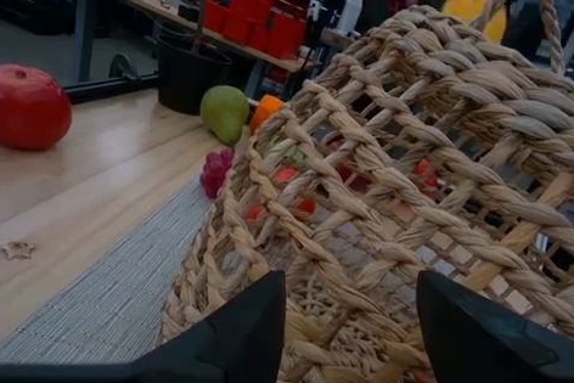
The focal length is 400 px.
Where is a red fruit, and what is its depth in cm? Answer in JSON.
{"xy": [21, 101], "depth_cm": 37.2}
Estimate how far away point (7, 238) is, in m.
0.295
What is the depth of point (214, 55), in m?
0.751
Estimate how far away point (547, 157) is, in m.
0.130
